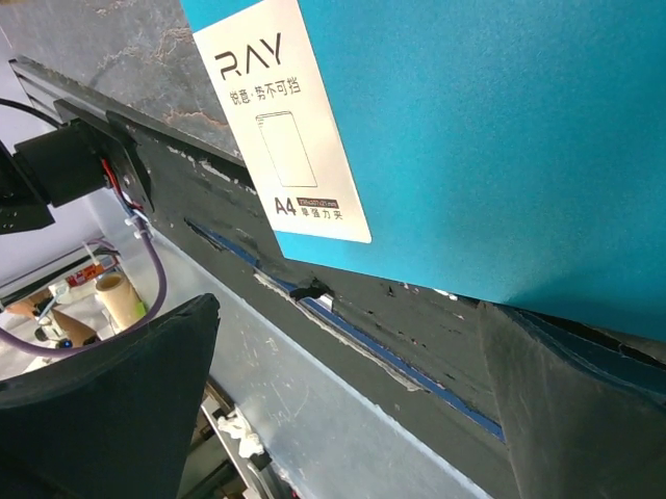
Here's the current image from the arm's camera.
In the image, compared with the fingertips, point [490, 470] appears lower.
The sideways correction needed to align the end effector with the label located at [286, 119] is 2 cm left.
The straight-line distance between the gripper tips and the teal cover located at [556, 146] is 8 cm.
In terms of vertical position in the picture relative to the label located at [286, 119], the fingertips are further down.
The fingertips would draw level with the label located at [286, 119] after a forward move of 5 cm.
